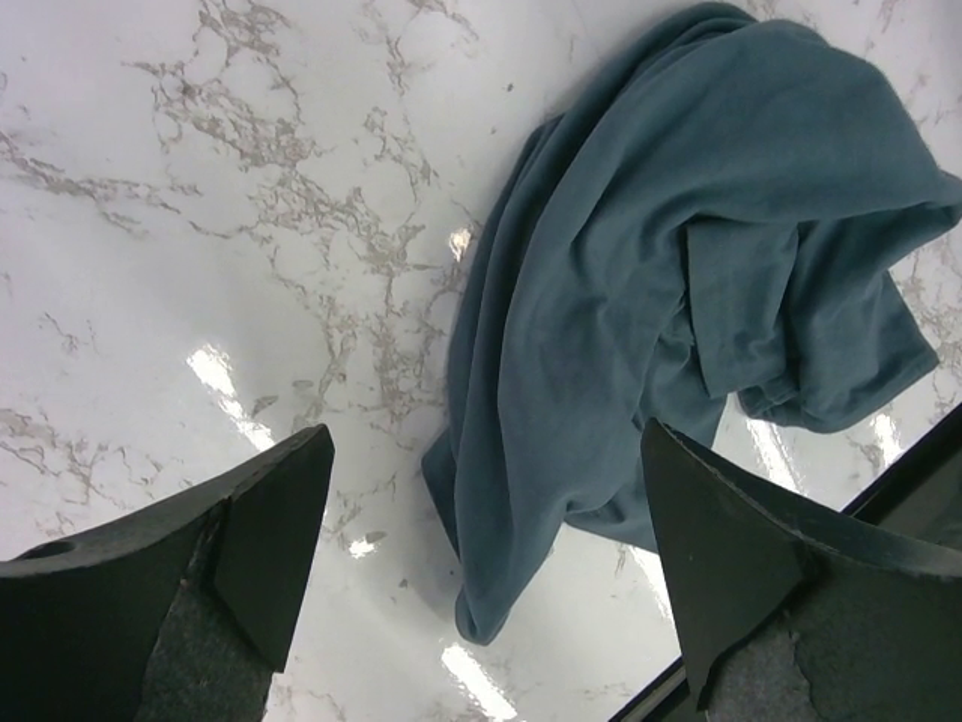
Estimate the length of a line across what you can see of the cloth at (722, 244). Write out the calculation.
Physical size: about 24.6 cm
Edges: (449, 416), (913, 126)
Size in the image = sqrt((913 - 449)^2 + (416 - 126)^2) = 547 px
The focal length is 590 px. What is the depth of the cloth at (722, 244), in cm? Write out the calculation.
Distance from the camera = focal length * physical size / size in the image = 590 * 24.6 / 547 = 26.5 cm
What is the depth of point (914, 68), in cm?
37.8
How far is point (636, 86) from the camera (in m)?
0.271
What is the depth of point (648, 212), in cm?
28.5
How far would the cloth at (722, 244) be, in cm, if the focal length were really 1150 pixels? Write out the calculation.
Distance from the camera = focal length * physical size / size in the image = 1150 * 24.6 / 547 = 51.7 cm
